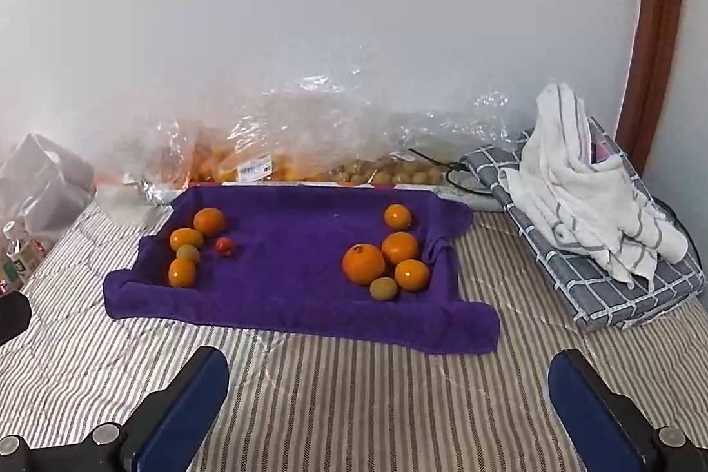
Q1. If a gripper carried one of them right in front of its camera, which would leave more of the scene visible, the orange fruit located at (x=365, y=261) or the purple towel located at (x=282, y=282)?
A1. the orange fruit

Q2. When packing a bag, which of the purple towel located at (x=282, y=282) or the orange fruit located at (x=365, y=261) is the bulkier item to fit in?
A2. the purple towel

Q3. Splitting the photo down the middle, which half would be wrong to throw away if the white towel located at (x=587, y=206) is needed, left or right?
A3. right

